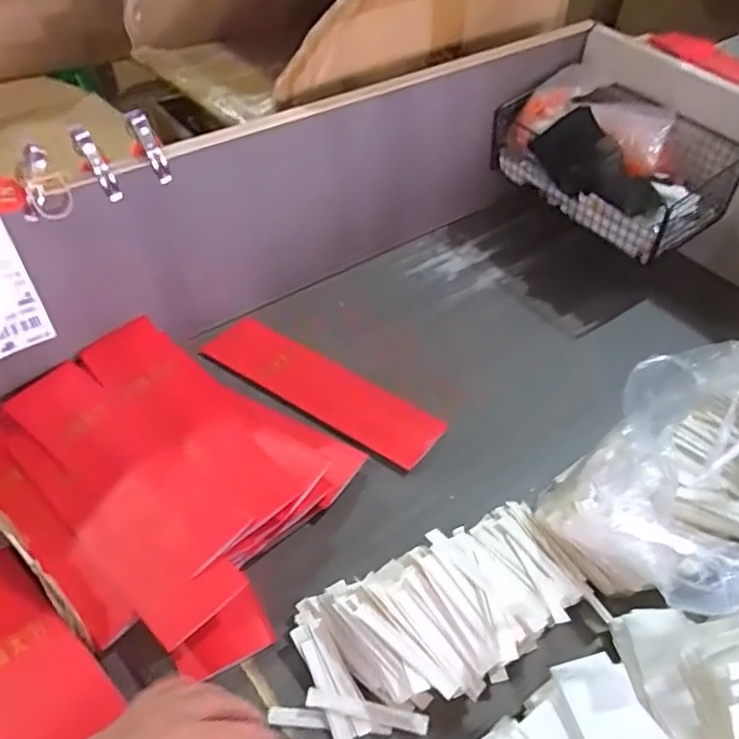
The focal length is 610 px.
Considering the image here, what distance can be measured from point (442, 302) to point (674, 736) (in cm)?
53.0

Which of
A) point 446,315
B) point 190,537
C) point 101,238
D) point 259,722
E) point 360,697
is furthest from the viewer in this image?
point 446,315

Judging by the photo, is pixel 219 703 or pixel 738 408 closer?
pixel 219 703

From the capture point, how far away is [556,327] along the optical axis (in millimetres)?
740

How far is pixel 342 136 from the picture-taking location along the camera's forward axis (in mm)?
665

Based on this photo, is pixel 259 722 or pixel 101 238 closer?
pixel 259 722

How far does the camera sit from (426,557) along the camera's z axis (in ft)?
1.529

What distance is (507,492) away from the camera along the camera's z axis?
0.575m

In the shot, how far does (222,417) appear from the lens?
58.1 centimetres

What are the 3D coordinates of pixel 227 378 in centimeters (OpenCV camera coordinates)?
(-15.0, 1.3, 66.9)

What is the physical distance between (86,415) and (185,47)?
633mm

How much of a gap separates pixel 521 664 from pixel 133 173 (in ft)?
1.763

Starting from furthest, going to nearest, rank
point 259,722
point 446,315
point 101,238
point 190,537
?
point 446,315
point 101,238
point 190,537
point 259,722

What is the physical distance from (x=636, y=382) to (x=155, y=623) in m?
0.425

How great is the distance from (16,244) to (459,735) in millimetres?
536

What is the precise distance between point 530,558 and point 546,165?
54.7 centimetres

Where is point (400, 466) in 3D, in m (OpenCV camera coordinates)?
(0.031, 0.097, 0.592)

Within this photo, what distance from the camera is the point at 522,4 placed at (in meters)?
0.841

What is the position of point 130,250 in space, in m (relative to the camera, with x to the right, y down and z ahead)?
(-0.224, -0.108, 0.620)

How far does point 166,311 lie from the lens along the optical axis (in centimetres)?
68.0

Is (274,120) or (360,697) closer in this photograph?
(360,697)

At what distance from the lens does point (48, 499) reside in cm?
54.2

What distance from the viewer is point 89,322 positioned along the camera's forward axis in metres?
0.632
